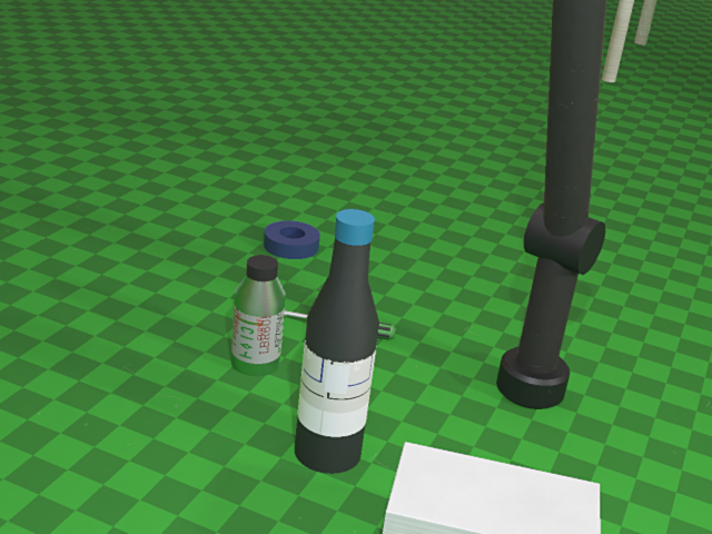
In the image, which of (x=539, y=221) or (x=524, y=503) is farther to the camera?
(x=539, y=221)

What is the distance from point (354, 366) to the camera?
2.690 feet

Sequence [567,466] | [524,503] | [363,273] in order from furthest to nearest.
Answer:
[567,466] → [363,273] → [524,503]

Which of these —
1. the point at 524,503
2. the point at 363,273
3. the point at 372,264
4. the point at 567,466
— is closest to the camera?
the point at 524,503

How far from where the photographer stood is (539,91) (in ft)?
6.374

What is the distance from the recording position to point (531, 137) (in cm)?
170.2

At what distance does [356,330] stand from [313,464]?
0.139 metres

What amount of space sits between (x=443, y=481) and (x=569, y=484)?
0.097 m

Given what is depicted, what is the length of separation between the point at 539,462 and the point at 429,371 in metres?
0.163

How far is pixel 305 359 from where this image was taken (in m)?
0.837

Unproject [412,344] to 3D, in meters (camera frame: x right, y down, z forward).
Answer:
(0.060, 0.082, 1.071)

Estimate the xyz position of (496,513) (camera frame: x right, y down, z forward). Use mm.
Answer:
(101, 177, 721)

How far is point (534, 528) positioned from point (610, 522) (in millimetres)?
170

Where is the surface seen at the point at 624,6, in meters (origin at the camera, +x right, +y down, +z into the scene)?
(0.531, -0.516, 1.986)

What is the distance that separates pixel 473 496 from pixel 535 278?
281 millimetres

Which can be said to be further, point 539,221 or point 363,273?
point 539,221

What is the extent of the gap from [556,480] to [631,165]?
978mm

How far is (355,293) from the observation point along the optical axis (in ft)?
2.627

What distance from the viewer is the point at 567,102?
81.4 cm

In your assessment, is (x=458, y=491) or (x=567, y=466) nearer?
(x=458, y=491)

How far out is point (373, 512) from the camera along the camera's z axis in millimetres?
831

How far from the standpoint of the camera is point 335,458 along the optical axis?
2.826 feet

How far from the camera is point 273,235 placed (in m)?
1.223
